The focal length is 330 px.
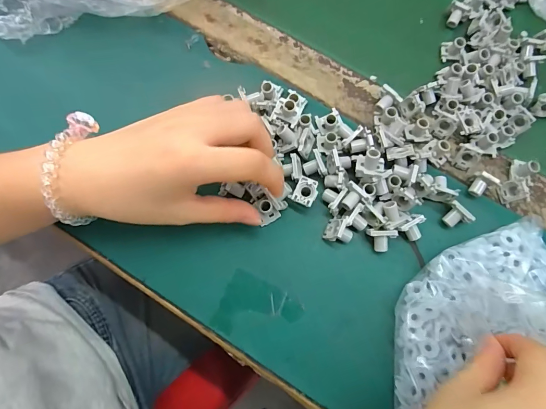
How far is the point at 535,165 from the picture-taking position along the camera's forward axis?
25.4cm

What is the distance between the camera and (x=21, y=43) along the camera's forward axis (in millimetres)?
306

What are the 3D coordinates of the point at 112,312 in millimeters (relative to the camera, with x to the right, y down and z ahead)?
(-190, 129, 405)

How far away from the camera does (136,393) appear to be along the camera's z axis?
0.383m

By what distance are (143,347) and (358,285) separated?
286 mm

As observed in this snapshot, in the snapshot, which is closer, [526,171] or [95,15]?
[526,171]

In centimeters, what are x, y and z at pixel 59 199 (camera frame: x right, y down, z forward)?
(-13.0, -0.3, 21.0)

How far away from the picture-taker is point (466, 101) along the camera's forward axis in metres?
0.283

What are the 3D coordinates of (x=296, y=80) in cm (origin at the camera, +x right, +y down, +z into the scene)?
(2.1, -10.9, 29.4)

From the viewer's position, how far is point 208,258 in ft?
0.865

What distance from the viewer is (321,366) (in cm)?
24.1

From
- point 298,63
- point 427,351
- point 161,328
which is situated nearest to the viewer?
point 427,351

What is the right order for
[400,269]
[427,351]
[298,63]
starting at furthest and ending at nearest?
[298,63] → [400,269] → [427,351]

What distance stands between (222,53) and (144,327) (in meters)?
0.319

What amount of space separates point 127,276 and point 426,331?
8.80 inches

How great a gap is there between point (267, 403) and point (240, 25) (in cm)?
92.6

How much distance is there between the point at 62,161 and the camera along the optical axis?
0.210 m

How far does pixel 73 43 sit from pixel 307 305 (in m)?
0.310

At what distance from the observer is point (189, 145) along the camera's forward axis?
19.7 cm

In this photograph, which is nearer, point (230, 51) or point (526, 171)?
point (526, 171)

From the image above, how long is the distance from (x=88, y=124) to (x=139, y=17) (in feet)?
0.464

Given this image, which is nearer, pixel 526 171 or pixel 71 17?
pixel 526 171

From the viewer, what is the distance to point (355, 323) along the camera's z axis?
250 millimetres
